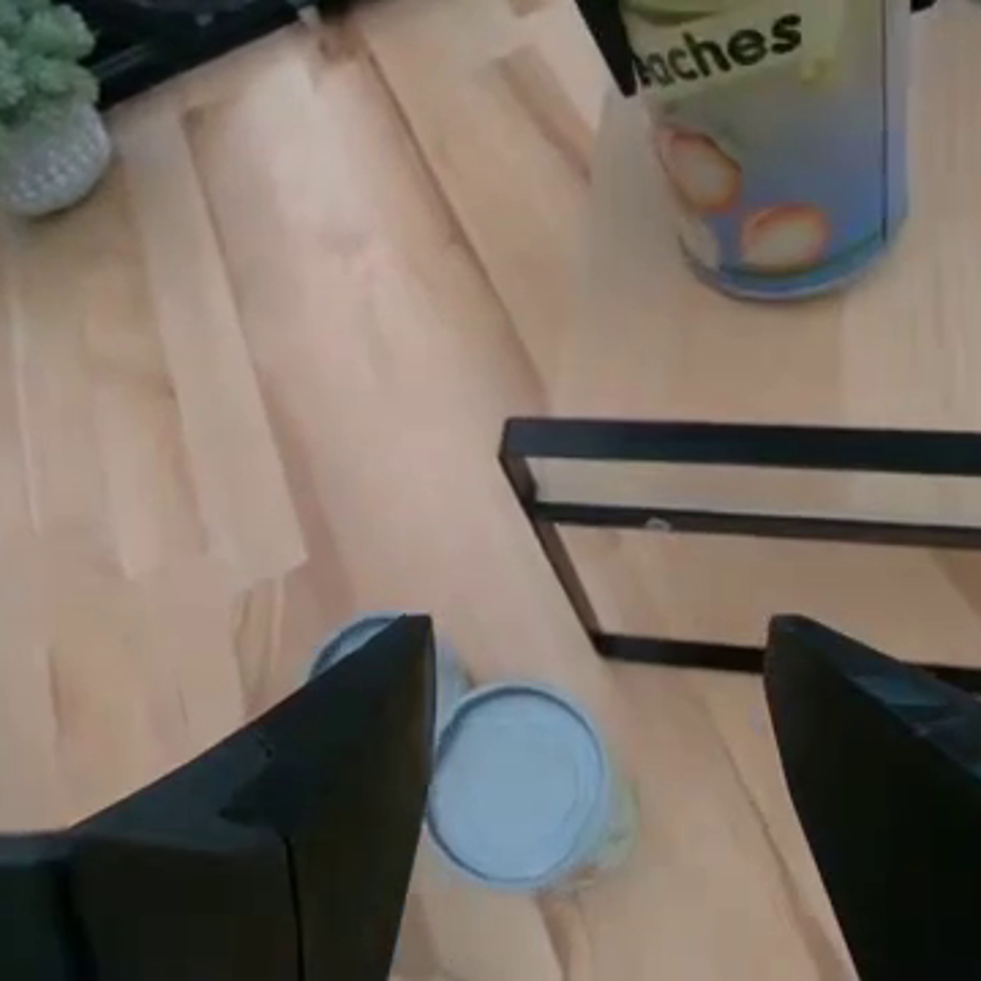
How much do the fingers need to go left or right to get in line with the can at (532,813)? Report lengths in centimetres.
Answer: Left 1.0 cm
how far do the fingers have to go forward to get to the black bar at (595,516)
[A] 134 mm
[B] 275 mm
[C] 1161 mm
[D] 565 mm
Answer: [A]
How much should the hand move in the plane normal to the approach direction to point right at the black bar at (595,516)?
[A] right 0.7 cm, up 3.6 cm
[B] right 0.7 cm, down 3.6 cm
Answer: [B]
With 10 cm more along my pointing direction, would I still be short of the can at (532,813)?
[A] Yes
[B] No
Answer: [A]
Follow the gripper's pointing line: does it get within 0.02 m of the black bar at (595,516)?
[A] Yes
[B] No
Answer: [B]
